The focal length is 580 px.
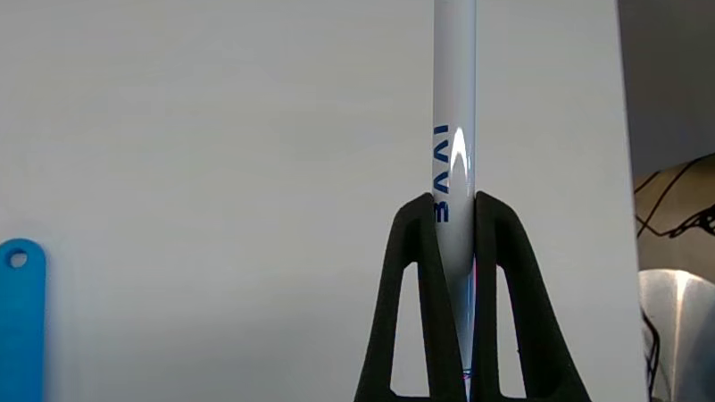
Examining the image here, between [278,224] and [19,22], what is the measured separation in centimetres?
13.7

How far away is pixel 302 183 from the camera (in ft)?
0.89

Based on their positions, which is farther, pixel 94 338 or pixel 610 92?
pixel 610 92

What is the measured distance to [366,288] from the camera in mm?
265

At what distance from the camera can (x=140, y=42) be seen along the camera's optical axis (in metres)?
0.27

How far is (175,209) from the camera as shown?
25.5cm

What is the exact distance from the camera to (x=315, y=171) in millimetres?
273

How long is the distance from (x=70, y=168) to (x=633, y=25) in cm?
46.6

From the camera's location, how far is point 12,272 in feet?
0.75

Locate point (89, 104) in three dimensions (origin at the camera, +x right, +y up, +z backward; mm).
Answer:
(-114, 41, -257)

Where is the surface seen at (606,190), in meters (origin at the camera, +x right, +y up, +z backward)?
(0.137, 0.006, -0.308)

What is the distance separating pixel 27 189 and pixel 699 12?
505mm

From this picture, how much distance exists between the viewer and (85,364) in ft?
0.77

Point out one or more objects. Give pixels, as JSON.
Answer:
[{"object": "pen", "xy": [454, 94]}]

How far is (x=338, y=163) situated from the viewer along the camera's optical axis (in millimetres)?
276

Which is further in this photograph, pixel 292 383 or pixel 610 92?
pixel 610 92
